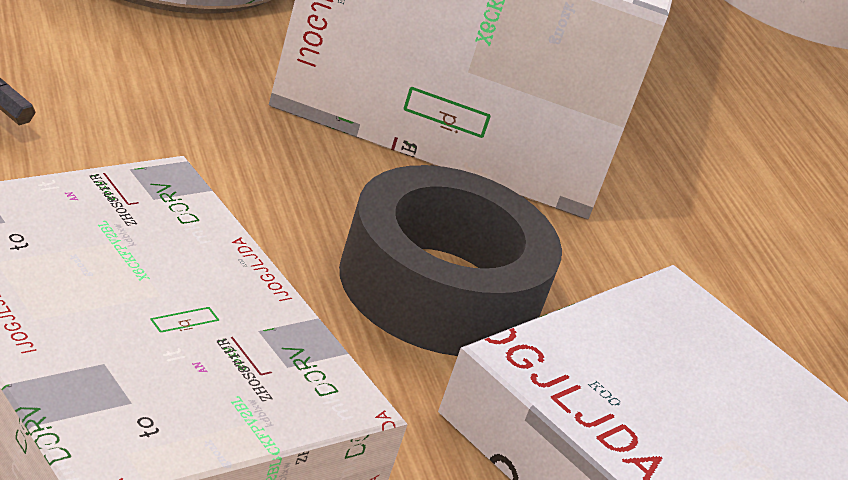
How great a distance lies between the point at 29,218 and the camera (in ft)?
1.163

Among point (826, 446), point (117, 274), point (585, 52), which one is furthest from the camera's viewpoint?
point (585, 52)

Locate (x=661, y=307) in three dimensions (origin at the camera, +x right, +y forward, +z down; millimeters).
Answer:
(55, 404, 16)

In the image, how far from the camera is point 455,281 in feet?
1.288

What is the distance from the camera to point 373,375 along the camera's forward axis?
388 millimetres

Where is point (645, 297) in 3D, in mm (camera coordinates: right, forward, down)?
(51, 406, 13)

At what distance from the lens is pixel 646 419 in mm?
368

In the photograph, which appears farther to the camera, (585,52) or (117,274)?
(585,52)

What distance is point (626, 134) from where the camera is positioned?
1.671 feet

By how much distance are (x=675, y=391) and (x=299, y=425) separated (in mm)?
94

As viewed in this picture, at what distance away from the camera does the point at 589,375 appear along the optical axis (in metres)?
0.375

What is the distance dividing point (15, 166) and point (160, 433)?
126 mm

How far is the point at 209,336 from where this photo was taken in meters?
0.339

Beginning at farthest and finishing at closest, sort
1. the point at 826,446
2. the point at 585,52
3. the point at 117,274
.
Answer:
the point at 585,52 → the point at 826,446 → the point at 117,274

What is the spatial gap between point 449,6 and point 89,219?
124mm

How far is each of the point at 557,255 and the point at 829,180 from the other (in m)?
0.141

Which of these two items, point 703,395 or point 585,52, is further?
point 585,52

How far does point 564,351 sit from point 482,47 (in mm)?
99

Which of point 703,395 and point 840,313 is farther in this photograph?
point 840,313

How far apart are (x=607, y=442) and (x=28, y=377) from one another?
11.8 cm

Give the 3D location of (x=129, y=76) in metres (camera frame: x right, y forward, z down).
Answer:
(-0.078, 0.463, -0.043)

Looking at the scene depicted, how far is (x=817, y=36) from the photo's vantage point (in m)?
0.597

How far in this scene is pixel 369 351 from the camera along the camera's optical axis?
395 millimetres
